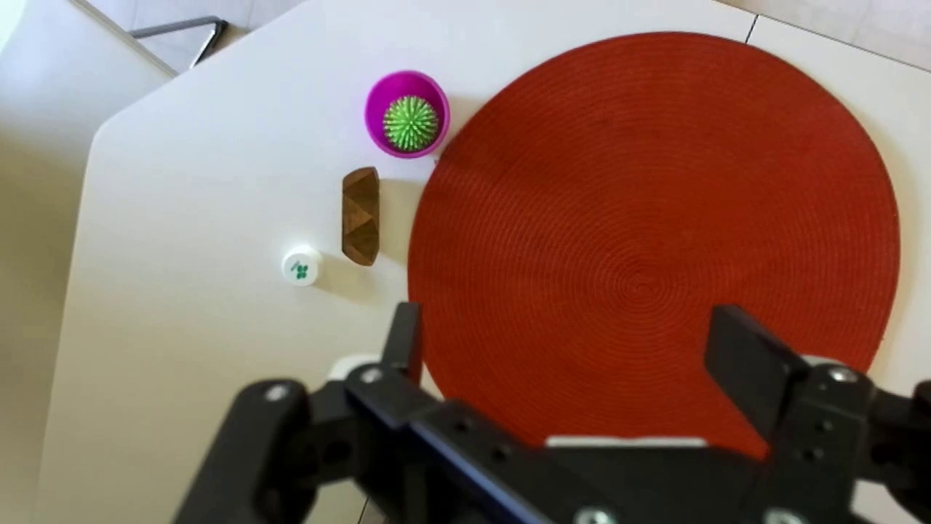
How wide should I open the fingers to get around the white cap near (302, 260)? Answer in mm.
30 millimeters
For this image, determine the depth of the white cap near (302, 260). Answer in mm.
414 millimeters
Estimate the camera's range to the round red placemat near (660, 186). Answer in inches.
16 inches
